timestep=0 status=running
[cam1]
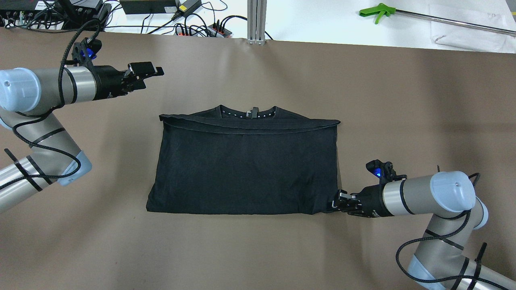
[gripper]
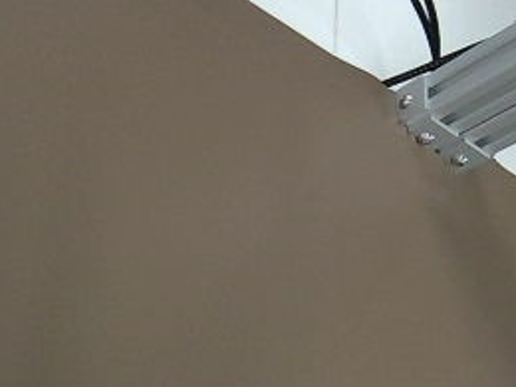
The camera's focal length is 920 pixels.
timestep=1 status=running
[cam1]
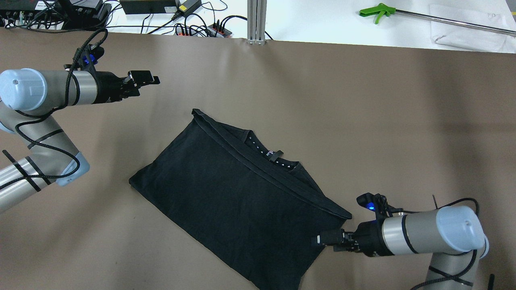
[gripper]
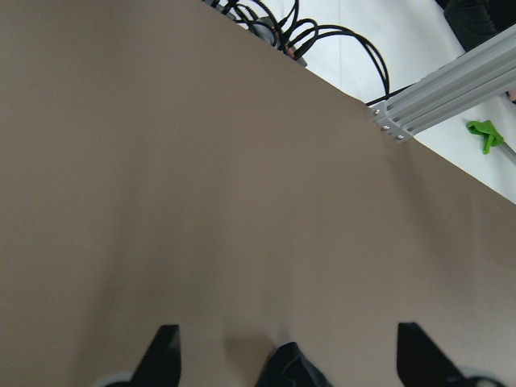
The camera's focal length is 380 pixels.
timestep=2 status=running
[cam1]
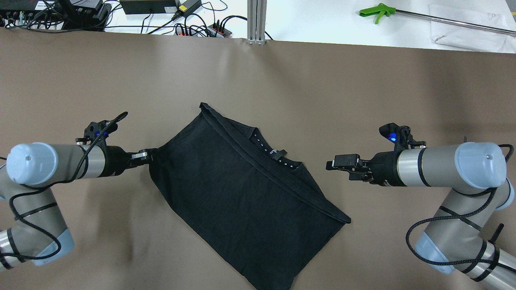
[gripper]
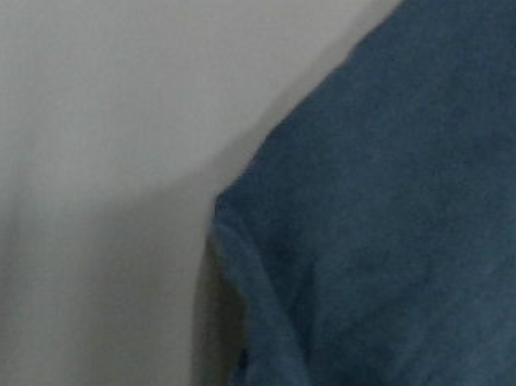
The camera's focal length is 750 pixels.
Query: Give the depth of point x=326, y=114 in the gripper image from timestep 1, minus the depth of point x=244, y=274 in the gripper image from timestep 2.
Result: 11.9 inches.
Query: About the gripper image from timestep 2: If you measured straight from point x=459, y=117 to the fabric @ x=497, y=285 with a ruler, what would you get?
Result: Around 2.2 inches.
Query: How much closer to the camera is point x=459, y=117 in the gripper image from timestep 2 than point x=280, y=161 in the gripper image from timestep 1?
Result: 5.9 inches.
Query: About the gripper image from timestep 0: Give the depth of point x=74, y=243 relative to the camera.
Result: Around 14.8 inches.
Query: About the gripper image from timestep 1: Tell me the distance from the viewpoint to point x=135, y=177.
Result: Around 11.3 inches.
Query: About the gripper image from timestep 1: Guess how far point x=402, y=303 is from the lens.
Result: Around 17.7 inches.
